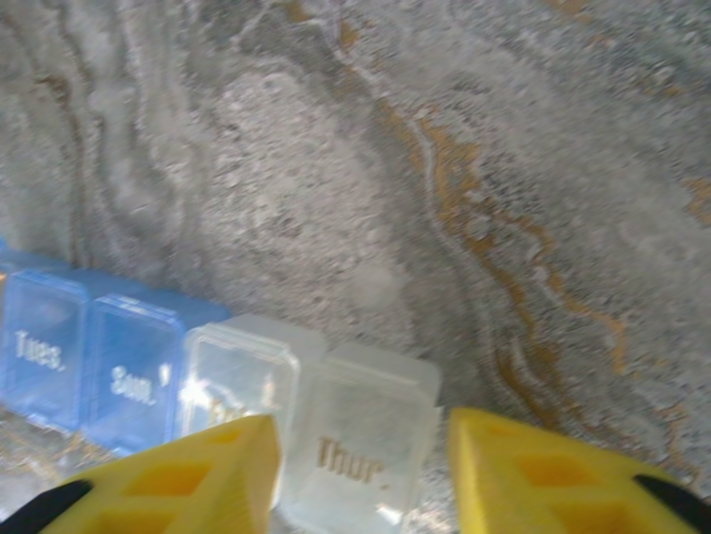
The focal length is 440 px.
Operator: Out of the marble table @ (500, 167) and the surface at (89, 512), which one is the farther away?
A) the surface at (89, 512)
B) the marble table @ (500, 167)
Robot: B
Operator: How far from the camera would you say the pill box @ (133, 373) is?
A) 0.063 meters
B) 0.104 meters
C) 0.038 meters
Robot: B
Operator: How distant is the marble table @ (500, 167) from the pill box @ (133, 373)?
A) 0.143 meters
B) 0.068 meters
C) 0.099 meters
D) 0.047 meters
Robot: C
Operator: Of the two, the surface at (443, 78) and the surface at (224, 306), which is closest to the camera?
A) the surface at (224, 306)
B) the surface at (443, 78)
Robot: B
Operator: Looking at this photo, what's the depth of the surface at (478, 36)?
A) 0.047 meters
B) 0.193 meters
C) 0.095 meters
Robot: C
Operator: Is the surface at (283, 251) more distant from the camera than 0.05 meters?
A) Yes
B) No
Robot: A
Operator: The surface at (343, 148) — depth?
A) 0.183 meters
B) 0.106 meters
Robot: B
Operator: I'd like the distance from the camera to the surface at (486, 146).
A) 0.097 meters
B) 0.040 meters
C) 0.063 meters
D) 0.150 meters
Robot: A
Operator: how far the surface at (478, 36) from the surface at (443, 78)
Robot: 0.011 meters.
